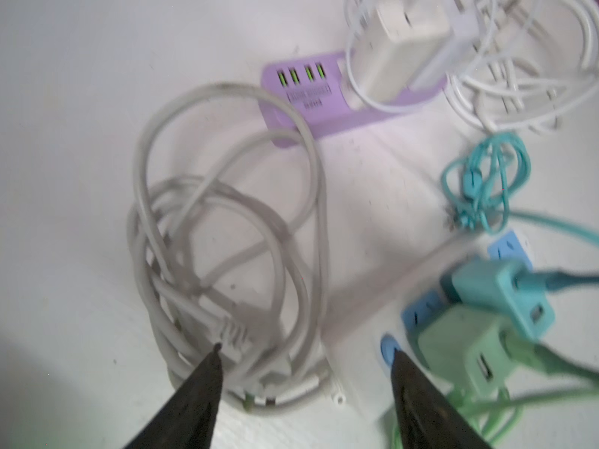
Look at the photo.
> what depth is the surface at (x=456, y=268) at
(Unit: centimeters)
18
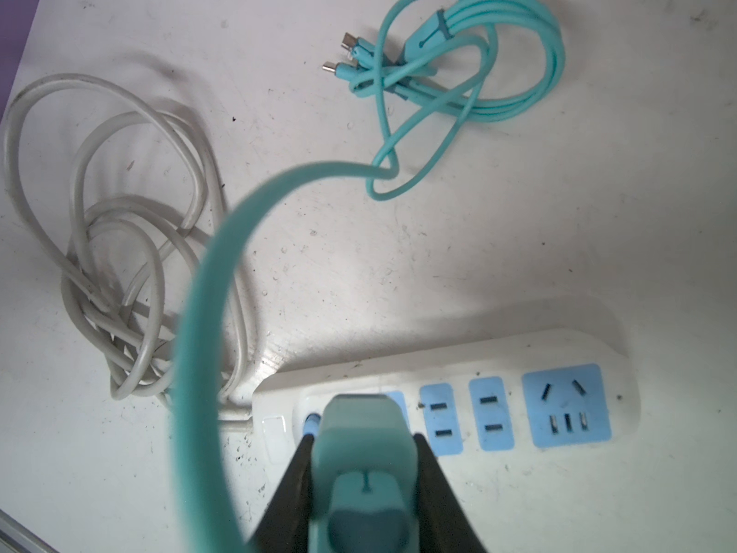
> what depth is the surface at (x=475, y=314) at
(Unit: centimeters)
18
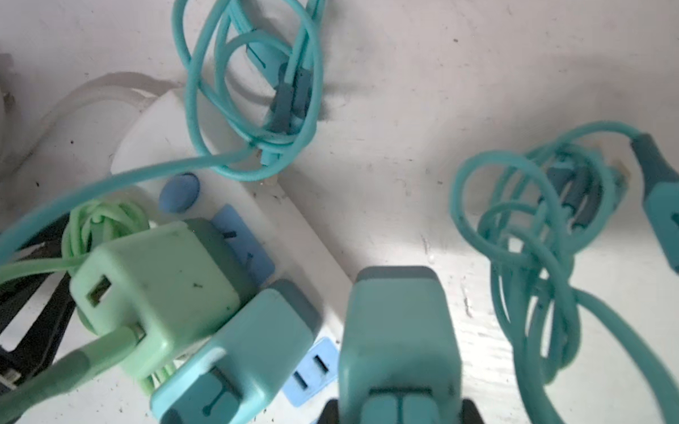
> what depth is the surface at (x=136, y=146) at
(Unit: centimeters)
18
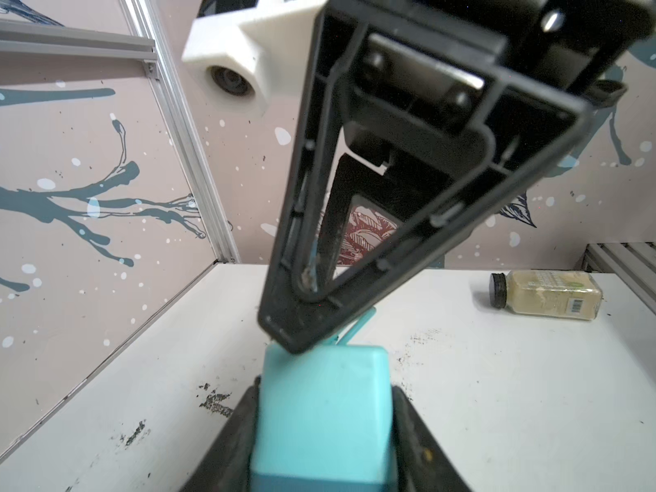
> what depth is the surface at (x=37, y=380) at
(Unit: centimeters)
37
